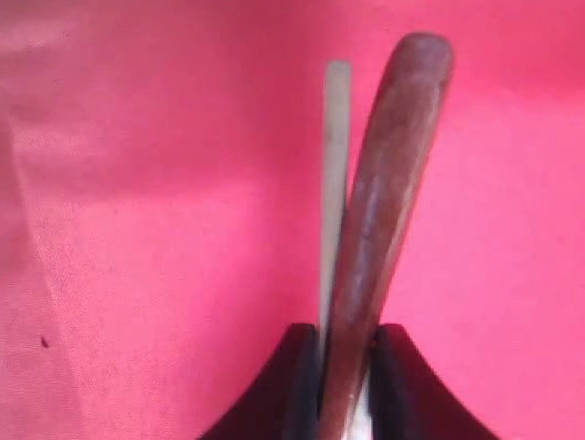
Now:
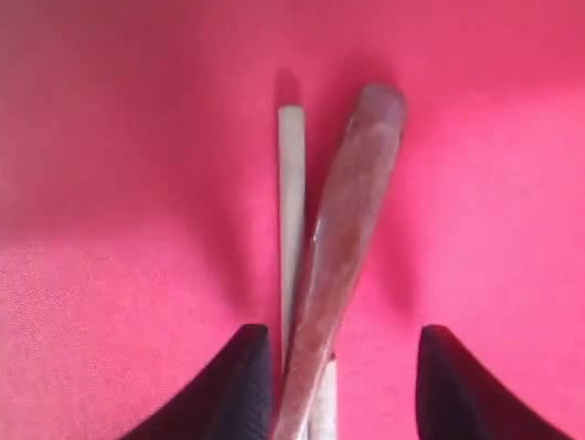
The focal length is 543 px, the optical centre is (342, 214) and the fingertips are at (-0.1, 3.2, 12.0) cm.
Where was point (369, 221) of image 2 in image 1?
[405, 184]
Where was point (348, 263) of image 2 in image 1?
[384, 230]
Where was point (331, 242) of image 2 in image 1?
[368, 205]
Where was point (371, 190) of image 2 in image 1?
[407, 149]
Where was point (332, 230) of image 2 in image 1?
[370, 196]
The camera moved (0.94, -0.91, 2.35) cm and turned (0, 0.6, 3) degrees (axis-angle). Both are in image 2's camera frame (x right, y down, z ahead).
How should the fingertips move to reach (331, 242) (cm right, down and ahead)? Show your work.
Match in image 1: (368, 205)
Lens distortion: small
With the camera's turn undone = (368, 205) rotated by (0, -0.6, -3) degrees = (362, 204)
Disparity in y = 204 - 242 = -38 px
Pixels from centre = 204 - 214 = -10 px
Depth = (focal length * move down - pixels from centre * move ahead) / disparity = (543 * (-0.91) - (-10) * 2.35) / (-38) = (-494.13 - (-23.5)) / (-38) = -470.63 / (-38) = 12.4 cm
Right of the camera = (x - centre x) * depth / focal length = (331 - 342) * 12.4 / 543 = -0.3 cm
Down from the camera = (y - centre y) * depth / focal length = (242 - 214) * 12.4 / 543 = 0.6 cm
From the fingertips = (right, down, depth) - fingertips = (-0.3, 0.6, 12.4) - (-0.1, 3.2, 12.0) = (-0.2, -2.6, 0.4) cm
Is that point where the fingertips would close? no
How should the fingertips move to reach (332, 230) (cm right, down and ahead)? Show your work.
Match in image 1: (370, 196)
Lens distortion: small
With the camera's turn undone = (370, 196) rotated by (0, -0.6, -3) degrees = (363, 195)
Disparity in y = 195 - 230 = -35 px
Pixels from centre = 195 - 214 = -19 px
Depth = (focal length * move down - pixels from centre * move ahead) / disparity = (543 * (-0.91) - (-19) * 2.35) / (-35) = (-494.13 - (-44.65)) / (-35) = -449.48 / (-35) = 12.8 cm
Right of the camera = (x - centre x) * depth / focal length = (332 - 342) * 12.8 / 543 = -0.2 cm
Down from the camera = (y - centre y) * depth / focal length = (230 - 214) * 12.8 / 543 = 0.4 cm
From the fingertips = (right, down, depth) - fingertips = (-0.2, 0.4, 12.8) - (-0.1, 3.2, 12.0) = (-0.1, -2.8, 0.8) cm
Is that point where the fingertips would close? no
